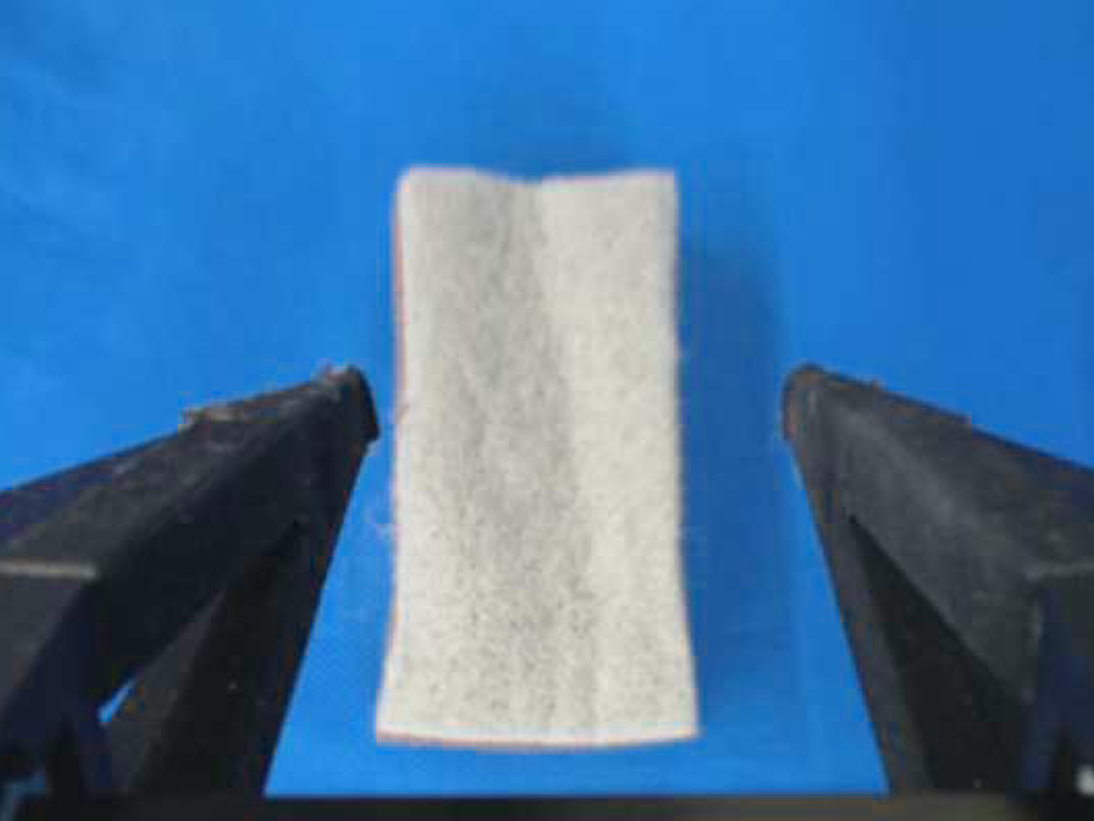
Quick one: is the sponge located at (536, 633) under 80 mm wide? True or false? True.
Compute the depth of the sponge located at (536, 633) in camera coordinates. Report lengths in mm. 239 mm.
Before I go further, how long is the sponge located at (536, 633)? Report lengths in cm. 10.8 cm.
